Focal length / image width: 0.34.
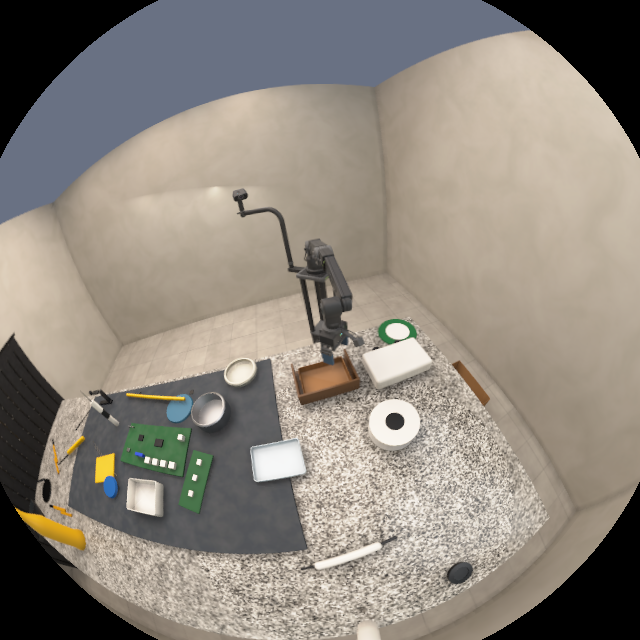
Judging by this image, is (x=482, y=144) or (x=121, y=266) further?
(x=121, y=266)

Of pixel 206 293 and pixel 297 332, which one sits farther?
pixel 206 293

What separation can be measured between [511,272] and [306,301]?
1434 mm

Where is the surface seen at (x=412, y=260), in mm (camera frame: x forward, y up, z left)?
(2264, 683, -1062)

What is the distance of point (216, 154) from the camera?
1.593 m

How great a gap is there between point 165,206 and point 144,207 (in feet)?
0.949

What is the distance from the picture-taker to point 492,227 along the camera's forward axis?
1.079 meters

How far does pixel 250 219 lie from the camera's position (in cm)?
213.3

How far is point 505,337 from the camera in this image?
3.964ft

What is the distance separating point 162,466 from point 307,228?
2486mm

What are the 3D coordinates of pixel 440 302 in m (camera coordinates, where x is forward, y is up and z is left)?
(1.968, 0.179, -1.230)

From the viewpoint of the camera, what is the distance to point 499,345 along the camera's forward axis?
1.282 metres

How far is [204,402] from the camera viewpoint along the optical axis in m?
0.726

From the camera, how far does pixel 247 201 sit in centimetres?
200.5

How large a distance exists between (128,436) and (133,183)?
2524 millimetres

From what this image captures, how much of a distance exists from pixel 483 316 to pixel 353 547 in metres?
1.766

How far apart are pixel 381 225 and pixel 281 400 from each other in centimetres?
253.4

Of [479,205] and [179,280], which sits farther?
[179,280]

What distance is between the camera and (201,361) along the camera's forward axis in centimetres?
205.4

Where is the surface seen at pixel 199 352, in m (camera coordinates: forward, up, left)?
(2.171, -0.368, 1.365)

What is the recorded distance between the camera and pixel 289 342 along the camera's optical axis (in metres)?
2.127

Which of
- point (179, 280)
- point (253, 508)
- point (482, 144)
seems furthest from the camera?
point (179, 280)

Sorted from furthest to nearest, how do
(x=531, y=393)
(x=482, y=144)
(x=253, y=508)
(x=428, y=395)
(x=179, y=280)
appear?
(x=179, y=280) > (x=531, y=393) > (x=482, y=144) > (x=428, y=395) > (x=253, y=508)
